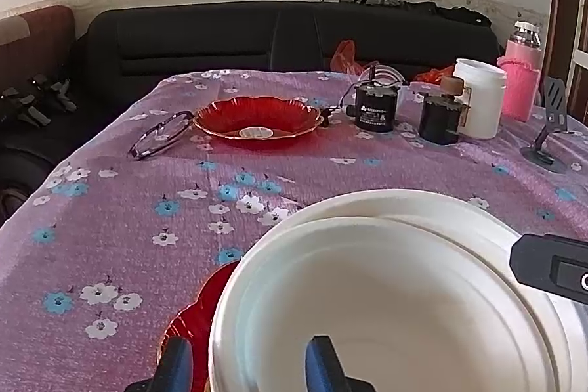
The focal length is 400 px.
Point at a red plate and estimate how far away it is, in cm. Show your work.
Pixel: (263, 120)
Opposite edges: (193, 121), (321, 121)
Size in pixels = 321 - 193 = 128 px
True size ≈ 16.4 cm
Distance = focal length × true size / size in pixels = 400 × 16.4 / 128 = 51.2 cm
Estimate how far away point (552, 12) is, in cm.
119.6
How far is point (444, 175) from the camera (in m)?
0.42
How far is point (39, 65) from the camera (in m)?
1.38
